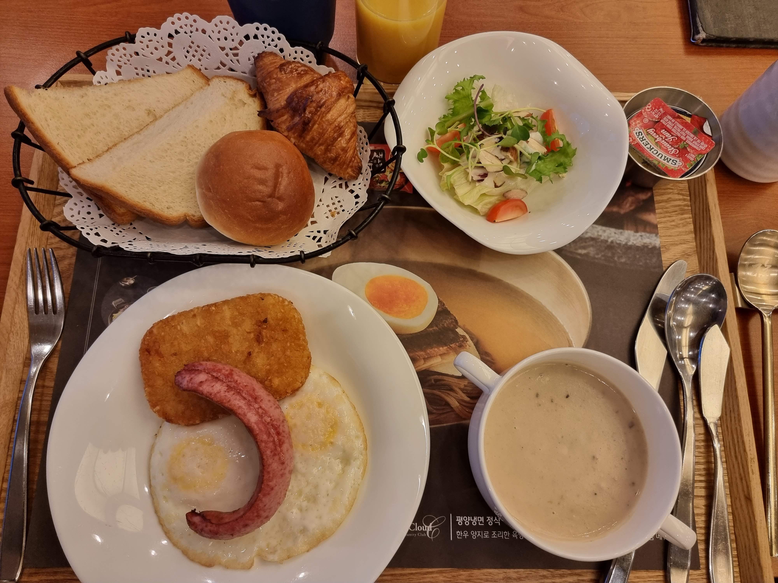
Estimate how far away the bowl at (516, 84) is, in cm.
36.3
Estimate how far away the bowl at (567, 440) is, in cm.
31.2
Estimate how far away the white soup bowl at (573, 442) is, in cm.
31.2
